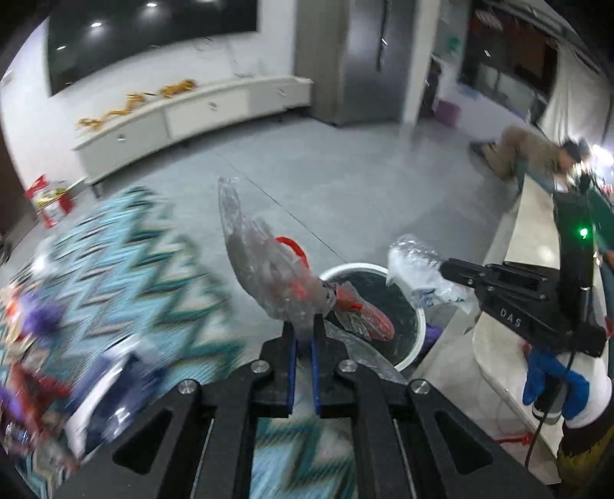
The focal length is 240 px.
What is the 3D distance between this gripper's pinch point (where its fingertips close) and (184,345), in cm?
10.9

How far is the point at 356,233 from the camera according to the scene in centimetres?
92.9

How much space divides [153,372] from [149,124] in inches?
59.97

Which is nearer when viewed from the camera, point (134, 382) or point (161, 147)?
point (134, 382)

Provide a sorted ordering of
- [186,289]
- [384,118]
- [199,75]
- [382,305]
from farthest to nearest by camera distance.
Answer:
[384,118] → [199,75] → [382,305] → [186,289]

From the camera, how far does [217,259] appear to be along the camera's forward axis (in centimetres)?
81.2

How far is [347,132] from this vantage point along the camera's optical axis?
5.447ft

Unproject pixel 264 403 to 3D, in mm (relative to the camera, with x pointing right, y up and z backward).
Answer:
(-13, -46, -64)

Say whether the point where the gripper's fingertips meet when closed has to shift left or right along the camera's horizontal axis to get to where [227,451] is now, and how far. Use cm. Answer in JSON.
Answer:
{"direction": "left", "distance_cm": 1.8}

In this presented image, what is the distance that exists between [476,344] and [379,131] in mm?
2018

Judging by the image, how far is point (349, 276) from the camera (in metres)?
0.505

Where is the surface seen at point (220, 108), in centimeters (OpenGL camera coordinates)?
(-56.9, 102.0, -128.9)

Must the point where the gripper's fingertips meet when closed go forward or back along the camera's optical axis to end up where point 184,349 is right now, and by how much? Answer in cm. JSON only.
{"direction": "forward", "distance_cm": 3.3}

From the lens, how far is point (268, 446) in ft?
0.403

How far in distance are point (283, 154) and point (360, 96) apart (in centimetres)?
94.4

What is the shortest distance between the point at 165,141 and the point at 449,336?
174.2 centimetres

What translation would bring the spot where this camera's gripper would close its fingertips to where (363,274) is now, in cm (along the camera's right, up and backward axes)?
(12.9, 0.1, -37.0)

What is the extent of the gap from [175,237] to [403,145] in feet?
6.215

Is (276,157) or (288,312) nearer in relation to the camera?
(288,312)

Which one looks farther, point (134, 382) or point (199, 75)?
point (199, 75)

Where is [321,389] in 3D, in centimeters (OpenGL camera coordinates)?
(0.6, -4.2, -6.9)

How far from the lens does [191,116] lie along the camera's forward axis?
3.937 feet

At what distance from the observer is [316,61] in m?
1.399

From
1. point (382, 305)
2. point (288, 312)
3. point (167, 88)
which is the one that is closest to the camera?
point (288, 312)

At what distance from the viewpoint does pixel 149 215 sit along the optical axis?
0.243 meters

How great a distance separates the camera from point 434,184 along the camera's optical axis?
1.264m
